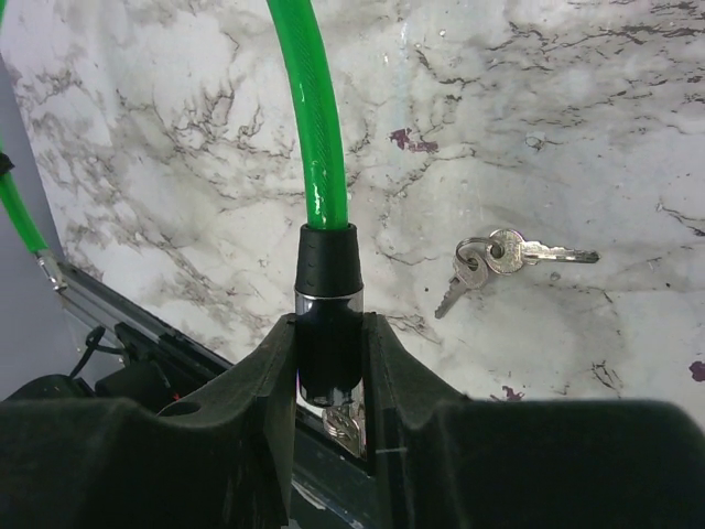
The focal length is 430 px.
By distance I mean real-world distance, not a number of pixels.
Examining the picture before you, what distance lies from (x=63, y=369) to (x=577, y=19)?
789 mm

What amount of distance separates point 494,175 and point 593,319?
7.2 cm

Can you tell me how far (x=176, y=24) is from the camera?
272 mm

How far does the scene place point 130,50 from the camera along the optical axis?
1.028 ft

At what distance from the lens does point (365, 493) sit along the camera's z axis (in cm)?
32.4

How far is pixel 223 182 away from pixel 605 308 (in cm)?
24.1

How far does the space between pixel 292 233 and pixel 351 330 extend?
0.155 m

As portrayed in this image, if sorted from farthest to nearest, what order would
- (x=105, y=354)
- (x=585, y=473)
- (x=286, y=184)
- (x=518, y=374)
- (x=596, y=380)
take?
(x=105, y=354) → (x=286, y=184) → (x=518, y=374) → (x=596, y=380) → (x=585, y=473)

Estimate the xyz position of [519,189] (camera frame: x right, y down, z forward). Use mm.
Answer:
(67, -32, 176)

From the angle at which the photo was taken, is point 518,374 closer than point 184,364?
Yes

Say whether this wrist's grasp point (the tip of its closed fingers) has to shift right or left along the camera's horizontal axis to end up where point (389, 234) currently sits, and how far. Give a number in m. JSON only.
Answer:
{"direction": "right", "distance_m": 0.023}

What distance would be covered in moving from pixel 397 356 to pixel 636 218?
111 millimetres

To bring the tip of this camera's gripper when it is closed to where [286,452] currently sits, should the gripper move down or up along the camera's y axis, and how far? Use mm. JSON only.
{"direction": "down", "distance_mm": 25}

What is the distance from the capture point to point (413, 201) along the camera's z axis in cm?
20.9

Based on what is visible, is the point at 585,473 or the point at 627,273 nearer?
the point at 585,473

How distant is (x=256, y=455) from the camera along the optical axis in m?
0.068

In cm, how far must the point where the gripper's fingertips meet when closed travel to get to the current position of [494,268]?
8.4

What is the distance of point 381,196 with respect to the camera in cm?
22.0

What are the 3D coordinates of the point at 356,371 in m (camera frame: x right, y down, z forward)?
(0.000, 0.032, 0.132)

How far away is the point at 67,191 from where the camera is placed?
1.587 feet

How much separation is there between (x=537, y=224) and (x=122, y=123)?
33.8 centimetres

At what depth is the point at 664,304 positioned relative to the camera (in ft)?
0.518

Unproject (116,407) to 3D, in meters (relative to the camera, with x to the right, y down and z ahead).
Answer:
(-0.020, 0.012, 0.035)

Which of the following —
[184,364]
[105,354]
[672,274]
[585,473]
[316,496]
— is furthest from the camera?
[105,354]

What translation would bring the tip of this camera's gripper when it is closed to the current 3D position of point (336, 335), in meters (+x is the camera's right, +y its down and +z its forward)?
(0.000, 0.000, -0.024)

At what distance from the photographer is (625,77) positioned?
0.466ft

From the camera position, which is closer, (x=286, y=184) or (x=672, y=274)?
(x=672, y=274)
